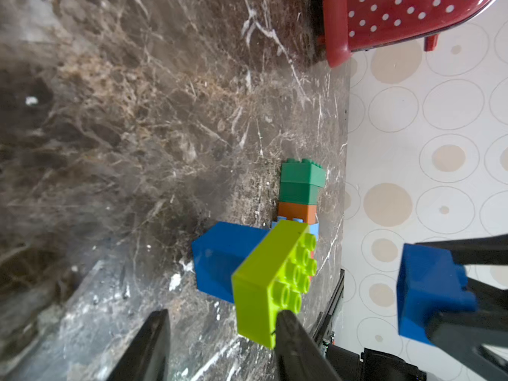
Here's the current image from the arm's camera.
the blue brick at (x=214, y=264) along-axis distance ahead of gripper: 49 mm.
